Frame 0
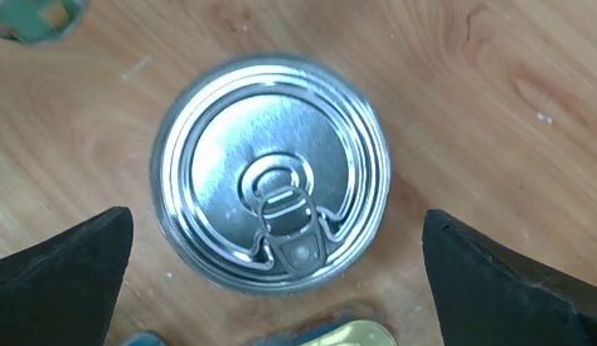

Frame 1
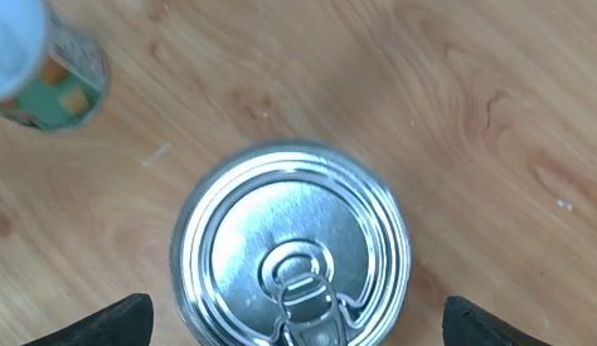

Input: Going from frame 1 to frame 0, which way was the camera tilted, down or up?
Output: Down
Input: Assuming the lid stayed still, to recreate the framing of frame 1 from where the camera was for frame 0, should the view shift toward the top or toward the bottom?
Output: Toward the top
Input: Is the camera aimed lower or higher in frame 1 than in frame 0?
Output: Higher
